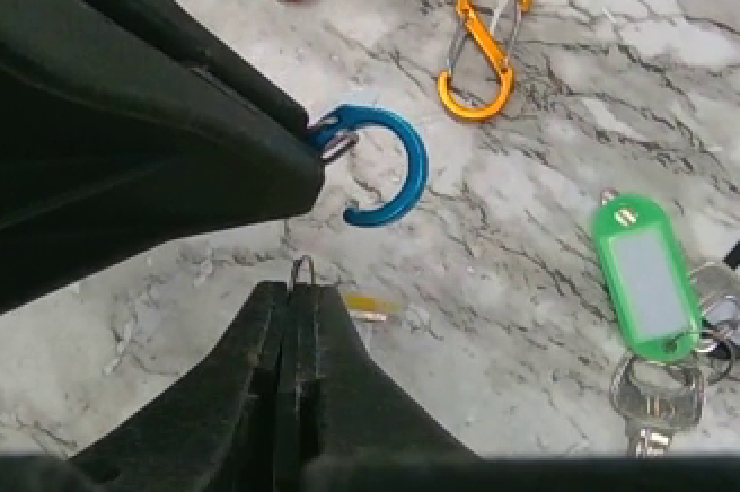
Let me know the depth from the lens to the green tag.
Looks like 0.254m.

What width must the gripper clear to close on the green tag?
0.022m or so.

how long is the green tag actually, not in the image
Estimated 0.048m.

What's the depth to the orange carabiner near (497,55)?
I'd estimate 0.272m.

